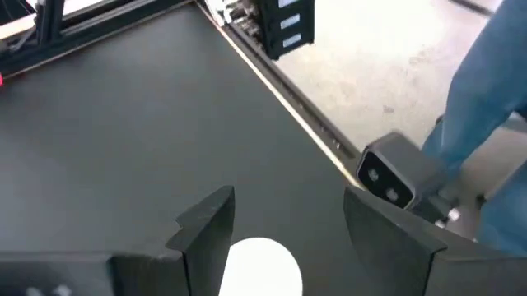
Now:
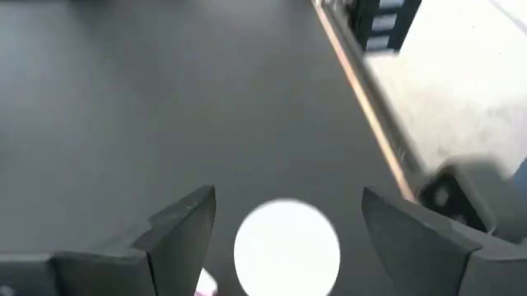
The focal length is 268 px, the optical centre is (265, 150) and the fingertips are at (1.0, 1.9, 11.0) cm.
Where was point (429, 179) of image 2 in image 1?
[360, 162]
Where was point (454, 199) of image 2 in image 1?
[382, 174]
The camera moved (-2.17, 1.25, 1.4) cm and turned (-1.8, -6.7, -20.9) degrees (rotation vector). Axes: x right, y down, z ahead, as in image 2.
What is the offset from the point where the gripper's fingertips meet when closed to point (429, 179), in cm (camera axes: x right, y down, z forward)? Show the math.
Same point in image 1: (360, 162)
Lens distortion: small
With the camera's turn undone = (360, 162) rotated by (1.8, 6.7, 20.9) degrees = (386, 195)
Parallax in x = 386 − 429 = -43 px
Pixels from centre = 386 − 265 = 121 px
Depth = (focal length × move right − pixels from centre × move ahead) / parallax = (268 × (-2.17) − 121 × 1.4) / (-43) = (-581.56 − 169.4) / (-43) = -750.96 / (-43) = 17.5 cm
Right of the camera = (x − centre x) × depth / focal length = (429 − 265) × 17.5 / 268 = 10.7 cm
Down from the camera = (y − centre y) × depth / focal length = (179 − 150) × 17.5 / 268 = 1.9 cm
Offset = (right, down, depth) − fingertips = (10.7, 1.9, 17.5) − (1.0, 1.9, 11.0) = (9.7, 0.0, 6.5) cm
Is that point where the fingertips would close? no
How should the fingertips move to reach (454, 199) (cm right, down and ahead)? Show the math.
Same point in image 1: (382, 174)
Lens distortion: small
With the camera's turn undone = (382, 174) rotated by (1.8, 6.7, 20.9) degrees = (404, 215)
Parallax in x = 404 − 454 = -50 px
Pixels from centre = 404 − 265 = 139 px
Depth = (focal length × move right − pixels from centre × move ahead) / parallax = (268 × (-2.17) − 139 × 1.4) / (-50) = (-581.56 − 194.6) / (-50) = -776.16 / (-50) = 15.5 cm
Right of the camera = (x − centre x) × depth / focal length = (454 − 265) × 15.5 / 268 = 10.9 cm
Down from the camera = (y − centre y) × depth / focal length = (199 − 150) × 15.5 / 268 = 2.8 cm
Offset = (right, down, depth) − fingertips = (10.9, 2.8, 15.5) − (1.0, 1.9, 11.0) = (9.9, 0.9, 4.5) cm
Is that point where the fingertips would close? no
